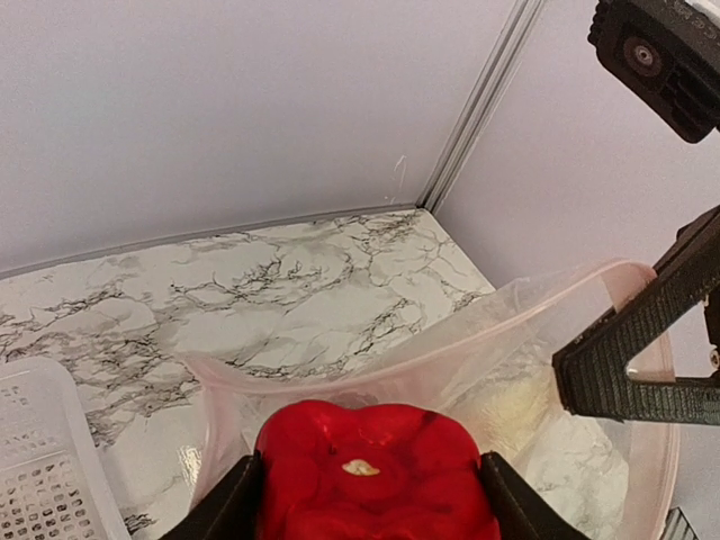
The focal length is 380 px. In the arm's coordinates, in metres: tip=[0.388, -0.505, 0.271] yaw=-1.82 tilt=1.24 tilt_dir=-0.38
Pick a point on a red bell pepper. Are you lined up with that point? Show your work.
Red bell pepper: pixel (370, 456)
Where the gripper would land if lowered vertically: (370, 475)
Gap right in the image ≈ -0.005 m
Gap up in the image ≈ 0.001 m
Image right, in the arm's axes = (cos(yaw), sin(yaw)) = (cos(-1.82), sin(-1.82)) = (-0.247, -0.969)
Image up, in the arm's axes = (-sin(yaw), cos(yaw)) = (0.969, -0.247)
Move = gap right × image right + gap up × image up = -0.005 × (-0.247, -0.969) + 0.001 × (0.969, -0.247) = (0.002, 0.005) m
Goal = tip + move = (0.388, -0.505) + (0.002, 0.005) = (0.390, -0.500) m
Length of the move = √(0.002² + 0.005²) = 0.005 m
Lined up (within 0.02 m)? 0.005 < 0.02, so yes
